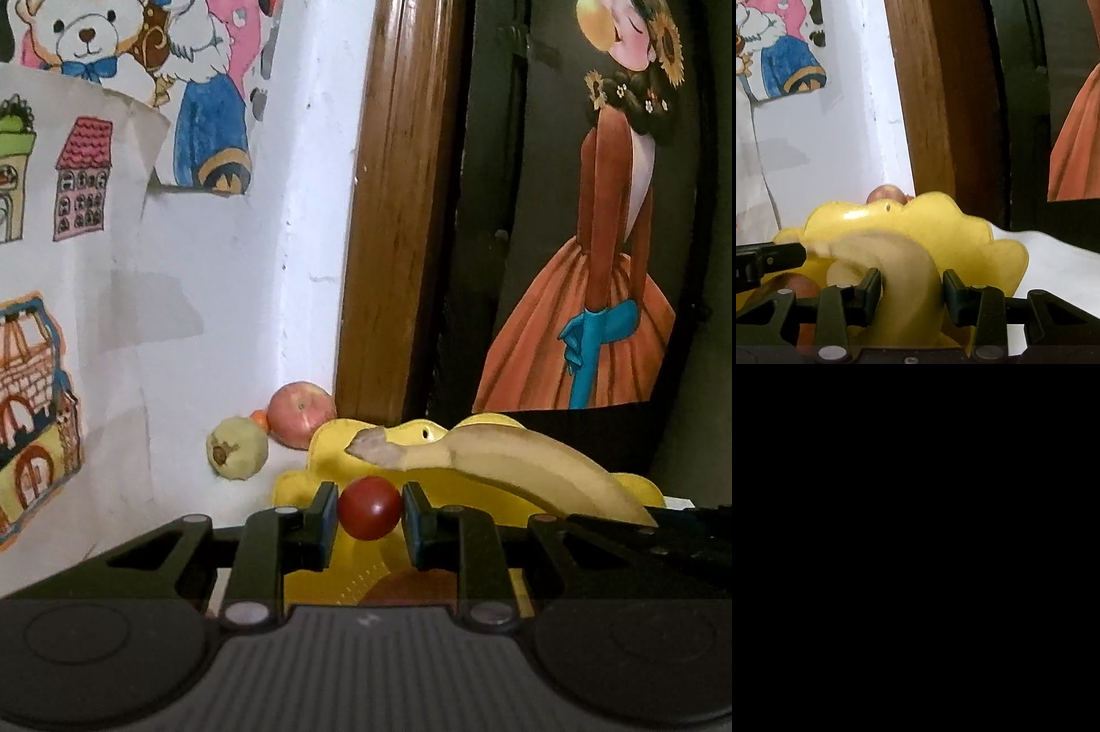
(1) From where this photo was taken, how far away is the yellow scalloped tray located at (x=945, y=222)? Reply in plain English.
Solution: 22.4cm or so.
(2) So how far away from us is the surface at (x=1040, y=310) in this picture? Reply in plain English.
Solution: That's 7.0cm.
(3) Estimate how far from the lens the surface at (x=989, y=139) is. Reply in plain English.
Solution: I'd estimate 52.1cm.
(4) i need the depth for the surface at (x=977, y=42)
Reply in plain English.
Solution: It's roughly 45.8cm from the lens.
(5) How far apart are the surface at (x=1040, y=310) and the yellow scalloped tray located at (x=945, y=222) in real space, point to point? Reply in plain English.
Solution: They're about 15.5cm apart.
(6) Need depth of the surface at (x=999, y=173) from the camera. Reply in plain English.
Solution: The depth is 57.7cm.
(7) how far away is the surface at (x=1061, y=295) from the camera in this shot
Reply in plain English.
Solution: Maybe 22.8cm.
